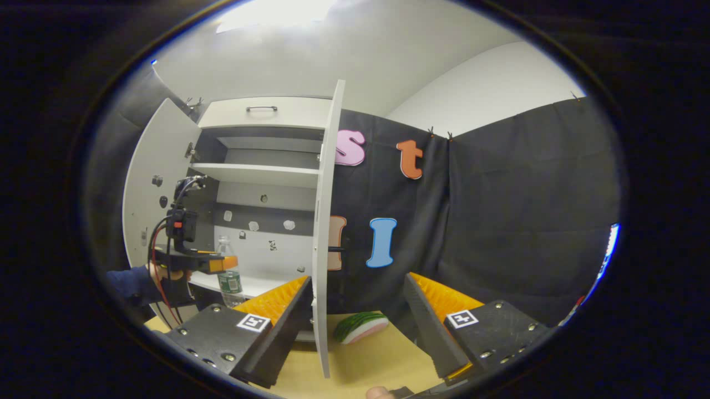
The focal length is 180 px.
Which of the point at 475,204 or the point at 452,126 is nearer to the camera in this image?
the point at 475,204

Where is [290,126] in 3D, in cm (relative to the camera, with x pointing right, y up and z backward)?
(-20.9, 28.5, -50.4)

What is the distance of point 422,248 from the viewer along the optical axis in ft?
3.18

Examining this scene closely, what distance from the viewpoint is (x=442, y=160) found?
105.0cm

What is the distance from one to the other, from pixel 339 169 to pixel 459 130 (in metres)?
1.01

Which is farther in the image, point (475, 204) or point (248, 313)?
point (475, 204)

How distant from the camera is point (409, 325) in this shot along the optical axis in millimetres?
961

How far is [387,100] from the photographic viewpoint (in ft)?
6.31

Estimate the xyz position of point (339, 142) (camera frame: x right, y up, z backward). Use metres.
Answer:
(-0.081, 0.369, -0.897)

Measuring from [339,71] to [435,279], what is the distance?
231.0cm

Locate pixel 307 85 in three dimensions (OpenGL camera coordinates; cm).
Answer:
(-55.9, 157.1, -159.1)

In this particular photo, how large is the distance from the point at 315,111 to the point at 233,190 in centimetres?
55.3

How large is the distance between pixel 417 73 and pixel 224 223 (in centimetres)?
220.5

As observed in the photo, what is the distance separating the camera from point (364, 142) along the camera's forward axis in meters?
0.94

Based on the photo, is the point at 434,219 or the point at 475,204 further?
the point at 434,219

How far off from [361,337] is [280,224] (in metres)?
0.75

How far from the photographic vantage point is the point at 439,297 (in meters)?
0.10

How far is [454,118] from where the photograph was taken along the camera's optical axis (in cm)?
114.3

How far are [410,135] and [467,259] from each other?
92.3cm

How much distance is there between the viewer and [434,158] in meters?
1.04

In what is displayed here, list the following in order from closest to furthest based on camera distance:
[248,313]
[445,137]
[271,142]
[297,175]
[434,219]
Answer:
1. [248,313]
2. [297,175]
3. [271,142]
4. [434,219]
5. [445,137]

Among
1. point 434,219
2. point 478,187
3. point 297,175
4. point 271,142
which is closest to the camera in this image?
point 297,175

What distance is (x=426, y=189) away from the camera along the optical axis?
1.01m
